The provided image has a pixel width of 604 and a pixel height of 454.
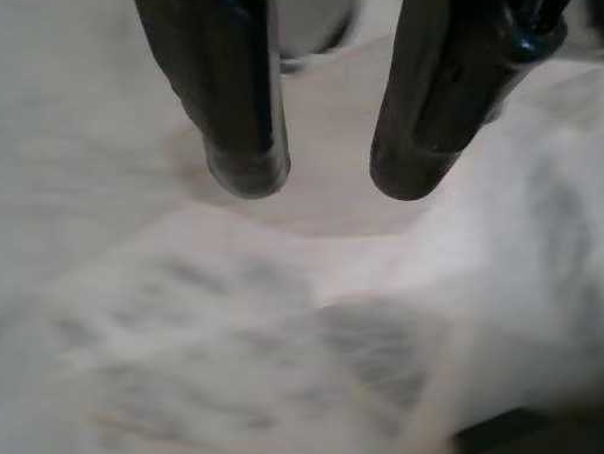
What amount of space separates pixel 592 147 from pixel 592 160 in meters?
0.019

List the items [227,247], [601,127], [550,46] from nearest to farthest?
1. [550,46]
2. [227,247]
3. [601,127]

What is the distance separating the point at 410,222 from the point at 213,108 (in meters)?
0.579

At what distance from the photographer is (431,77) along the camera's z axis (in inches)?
2.40

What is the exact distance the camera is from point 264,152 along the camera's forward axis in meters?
0.080

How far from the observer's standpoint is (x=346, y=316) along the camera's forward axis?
2.036 ft

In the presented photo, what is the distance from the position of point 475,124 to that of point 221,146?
0.128 ft

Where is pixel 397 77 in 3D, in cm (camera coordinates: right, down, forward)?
(1.6, -2.5, 7.5)

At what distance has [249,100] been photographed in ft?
0.210

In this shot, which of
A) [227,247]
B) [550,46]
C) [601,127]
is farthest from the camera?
[601,127]

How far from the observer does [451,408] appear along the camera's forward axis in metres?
0.698

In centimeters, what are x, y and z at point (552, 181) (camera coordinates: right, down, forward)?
(37.2, -6.7, 66.7)

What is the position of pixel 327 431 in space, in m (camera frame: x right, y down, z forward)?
(0.036, 0.285, 0.660)

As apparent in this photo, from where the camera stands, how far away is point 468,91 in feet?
0.195

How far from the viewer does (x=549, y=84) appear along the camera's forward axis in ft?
2.123

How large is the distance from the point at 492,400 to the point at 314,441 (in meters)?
0.283

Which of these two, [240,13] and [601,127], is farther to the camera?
[601,127]

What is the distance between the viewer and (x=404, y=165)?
85 mm

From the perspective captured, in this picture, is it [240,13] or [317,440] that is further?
[317,440]

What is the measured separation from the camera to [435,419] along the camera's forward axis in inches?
27.35

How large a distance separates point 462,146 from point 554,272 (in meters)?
0.722

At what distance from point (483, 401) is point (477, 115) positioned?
74.8 cm

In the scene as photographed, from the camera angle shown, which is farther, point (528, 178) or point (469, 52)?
point (528, 178)
